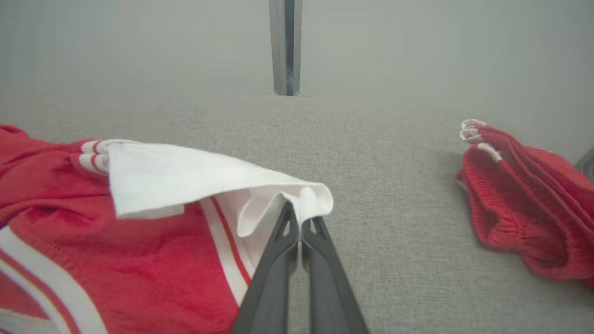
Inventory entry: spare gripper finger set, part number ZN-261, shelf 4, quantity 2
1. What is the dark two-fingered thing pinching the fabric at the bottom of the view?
Gripper
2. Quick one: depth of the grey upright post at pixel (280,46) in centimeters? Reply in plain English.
Roughly 56.4 centimetres from the viewpoint.
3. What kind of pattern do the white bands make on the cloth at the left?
Stripes
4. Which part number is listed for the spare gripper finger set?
Part number ZN-261
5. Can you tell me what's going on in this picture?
A dark gripper is holding a white part of a red and white piece of clothing above a grey surface, with another bunched red item off to the right.
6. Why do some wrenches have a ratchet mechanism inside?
A ratchet lets you keep turning a fastener by swinging the handle back and forth without lifting the tool off.
